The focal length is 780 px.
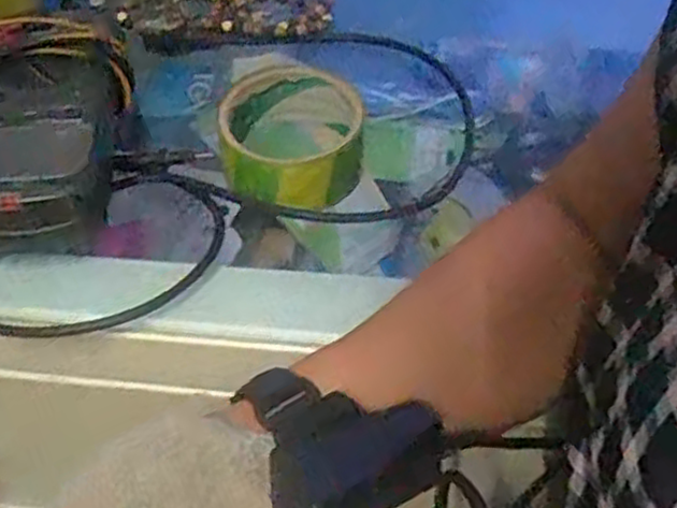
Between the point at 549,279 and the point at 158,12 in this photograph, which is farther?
the point at 158,12

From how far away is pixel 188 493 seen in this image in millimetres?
295

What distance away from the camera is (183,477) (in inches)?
11.58

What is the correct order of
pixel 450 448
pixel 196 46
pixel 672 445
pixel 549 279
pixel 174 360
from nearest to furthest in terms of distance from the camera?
pixel 672 445 < pixel 450 448 < pixel 549 279 < pixel 174 360 < pixel 196 46

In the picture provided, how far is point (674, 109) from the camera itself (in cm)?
27.2

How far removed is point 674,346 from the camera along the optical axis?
23.1 centimetres

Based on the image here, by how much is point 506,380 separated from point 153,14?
36.9cm

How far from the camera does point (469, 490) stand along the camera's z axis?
12.69 inches

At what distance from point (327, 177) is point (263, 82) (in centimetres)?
7.8

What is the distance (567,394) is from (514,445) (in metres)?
0.032

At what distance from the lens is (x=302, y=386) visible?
33.2cm

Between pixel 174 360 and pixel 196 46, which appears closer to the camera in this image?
pixel 174 360

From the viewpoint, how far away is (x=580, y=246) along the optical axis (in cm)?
36.7

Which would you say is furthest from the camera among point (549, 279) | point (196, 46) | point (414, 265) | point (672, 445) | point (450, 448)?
point (414, 265)

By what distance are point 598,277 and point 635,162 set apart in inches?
2.19

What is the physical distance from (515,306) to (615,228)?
2.30 inches

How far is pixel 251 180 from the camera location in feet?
1.596

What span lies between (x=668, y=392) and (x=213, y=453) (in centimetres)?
16.5

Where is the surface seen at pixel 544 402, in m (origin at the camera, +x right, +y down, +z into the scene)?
(0.087, 0.063, 0.339)

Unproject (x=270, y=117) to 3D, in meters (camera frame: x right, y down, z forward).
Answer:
(-0.044, -0.087, 0.491)

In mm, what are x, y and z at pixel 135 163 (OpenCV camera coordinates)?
(-124, -55, 469)

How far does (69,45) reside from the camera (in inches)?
18.32
